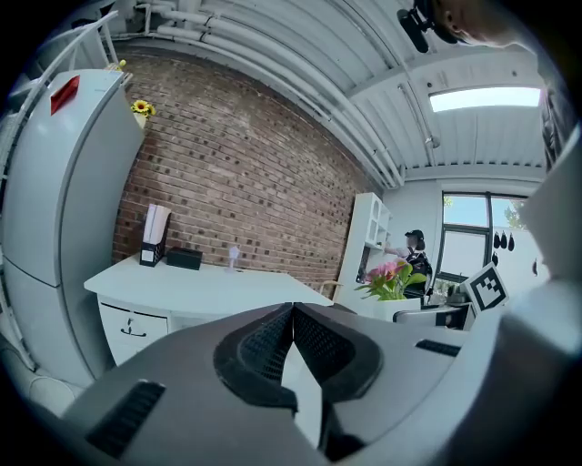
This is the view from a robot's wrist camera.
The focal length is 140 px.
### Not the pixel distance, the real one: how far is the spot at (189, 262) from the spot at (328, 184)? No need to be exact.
1572 mm

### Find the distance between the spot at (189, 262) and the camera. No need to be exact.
712 mm

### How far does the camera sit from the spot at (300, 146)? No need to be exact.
1311 mm

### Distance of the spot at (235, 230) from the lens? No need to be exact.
1038 mm

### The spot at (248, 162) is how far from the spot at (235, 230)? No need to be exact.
575 mm

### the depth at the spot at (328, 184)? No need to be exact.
1571 mm

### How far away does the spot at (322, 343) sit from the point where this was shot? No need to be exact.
70 mm

